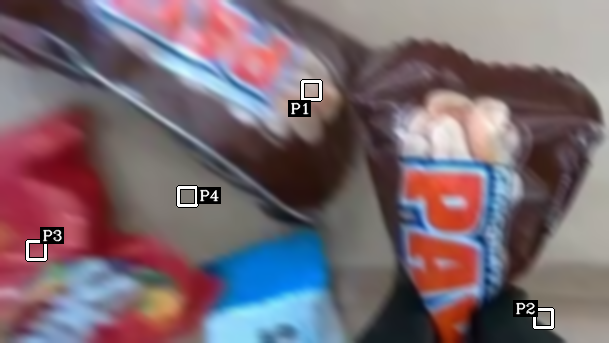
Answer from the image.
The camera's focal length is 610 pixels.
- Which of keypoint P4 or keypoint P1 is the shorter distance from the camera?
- Keypoint P1
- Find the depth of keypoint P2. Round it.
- 6 inches
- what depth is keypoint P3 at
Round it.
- 6 inches
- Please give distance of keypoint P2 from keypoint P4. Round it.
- 4 inches
